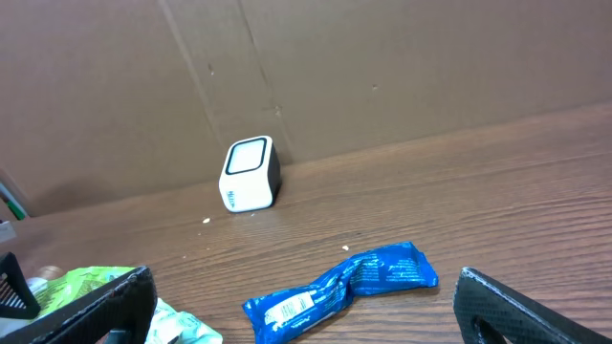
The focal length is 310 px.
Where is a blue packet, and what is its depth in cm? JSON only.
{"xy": [389, 268], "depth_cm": 29.8}
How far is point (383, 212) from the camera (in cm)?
42.7
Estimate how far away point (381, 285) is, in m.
0.300
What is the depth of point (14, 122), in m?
0.731
